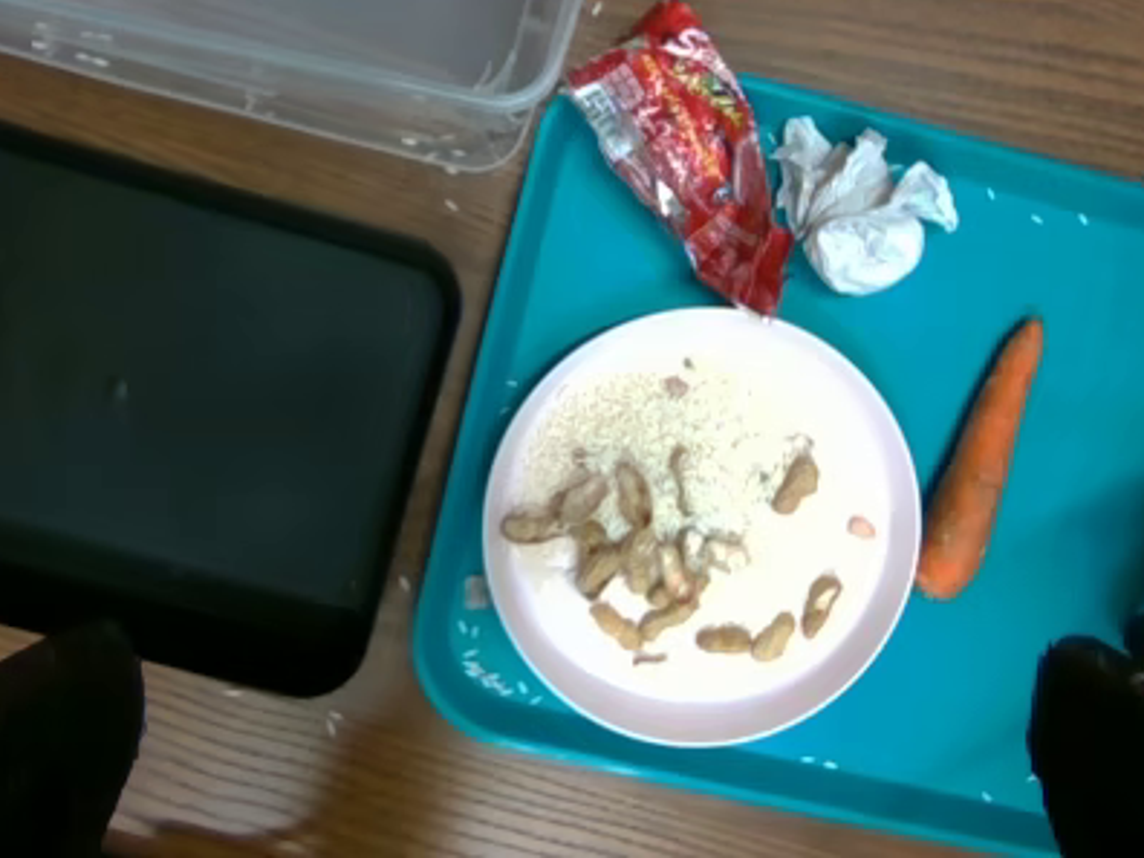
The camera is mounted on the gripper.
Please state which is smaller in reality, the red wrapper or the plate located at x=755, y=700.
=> the red wrapper
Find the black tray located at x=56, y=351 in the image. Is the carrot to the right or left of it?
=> right
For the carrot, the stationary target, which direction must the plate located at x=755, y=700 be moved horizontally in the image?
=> right
